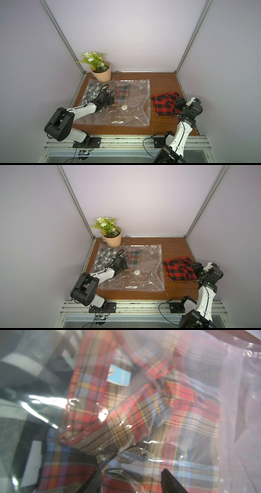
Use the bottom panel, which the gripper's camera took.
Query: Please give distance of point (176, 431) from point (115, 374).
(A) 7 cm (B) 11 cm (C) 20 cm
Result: B
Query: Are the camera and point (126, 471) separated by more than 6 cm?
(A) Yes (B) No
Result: A
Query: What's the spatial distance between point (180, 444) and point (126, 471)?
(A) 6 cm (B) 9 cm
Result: B
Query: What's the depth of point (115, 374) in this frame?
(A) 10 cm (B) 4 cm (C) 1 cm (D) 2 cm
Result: A
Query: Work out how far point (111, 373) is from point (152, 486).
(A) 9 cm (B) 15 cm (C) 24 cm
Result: B
